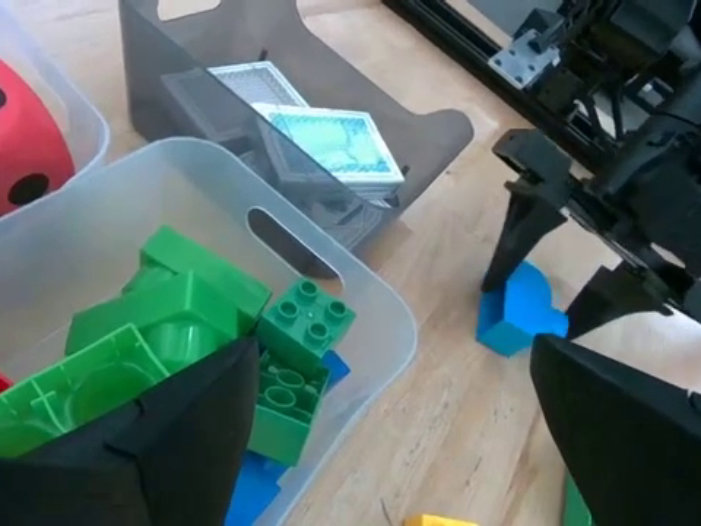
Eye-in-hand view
<question>If this photo were printed mirror-reversed across a two-page spread, which page would the shorter blue brick at (519, 316) be on, left or right?</question>
<answer>left</answer>
<question>If a grayscale depth render shows close things white and distant things black, which would be blacker, the shorter blue brick at (519, 316) or the green brick at (308, 319)?</question>
<answer>the shorter blue brick</answer>
<question>Suppose the shorter blue brick at (519, 316) leans over sideways onto the green brick at (308, 319). Which side of the shorter blue brick at (519, 316) should be propped, right or left, camera's view?</question>
<answer>left</answer>
<question>Would a stick that only spans the distance from the camera to the shorter blue brick at (519, 316) be long enough to touch the green brick at (308, 319) from the camera?</question>
<answer>yes</answer>
